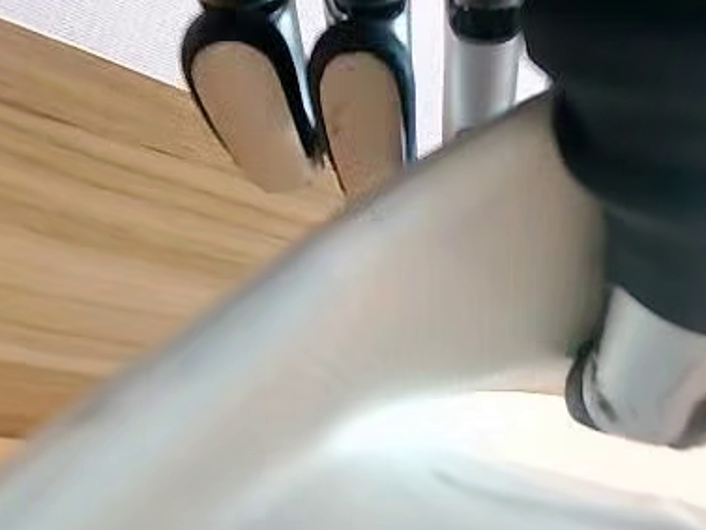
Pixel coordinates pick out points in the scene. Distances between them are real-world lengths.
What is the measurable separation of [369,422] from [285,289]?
3.2 cm

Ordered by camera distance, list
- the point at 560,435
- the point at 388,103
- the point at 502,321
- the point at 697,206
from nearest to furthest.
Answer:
the point at 697,206 < the point at 502,321 < the point at 388,103 < the point at 560,435

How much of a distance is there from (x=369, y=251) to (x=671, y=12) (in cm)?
5.4

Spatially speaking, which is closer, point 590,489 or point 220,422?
point 220,422

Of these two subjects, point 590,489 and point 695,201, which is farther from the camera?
point 590,489

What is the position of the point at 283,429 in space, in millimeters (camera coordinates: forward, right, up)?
(94, -11, -27)

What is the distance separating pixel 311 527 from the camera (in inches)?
3.97

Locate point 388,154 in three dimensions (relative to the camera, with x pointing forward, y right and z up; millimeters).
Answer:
(134, 9, 26)

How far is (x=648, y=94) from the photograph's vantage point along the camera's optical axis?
0.224 ft

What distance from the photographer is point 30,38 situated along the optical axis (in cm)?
11.3

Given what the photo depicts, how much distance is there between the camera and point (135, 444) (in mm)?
81

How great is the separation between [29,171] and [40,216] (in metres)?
0.013

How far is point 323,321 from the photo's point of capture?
0.084m

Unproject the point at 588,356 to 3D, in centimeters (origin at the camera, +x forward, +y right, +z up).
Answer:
(7.8, 3.3, -1.3)

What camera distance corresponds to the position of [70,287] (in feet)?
0.504

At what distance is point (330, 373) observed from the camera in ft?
0.287

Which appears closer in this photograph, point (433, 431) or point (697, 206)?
point (697, 206)

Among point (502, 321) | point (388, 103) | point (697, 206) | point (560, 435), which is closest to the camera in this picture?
point (697, 206)

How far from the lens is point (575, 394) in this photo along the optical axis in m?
0.086

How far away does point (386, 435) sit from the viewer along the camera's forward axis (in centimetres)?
10.6

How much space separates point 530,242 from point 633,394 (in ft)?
0.079

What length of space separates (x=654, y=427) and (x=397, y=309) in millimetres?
38
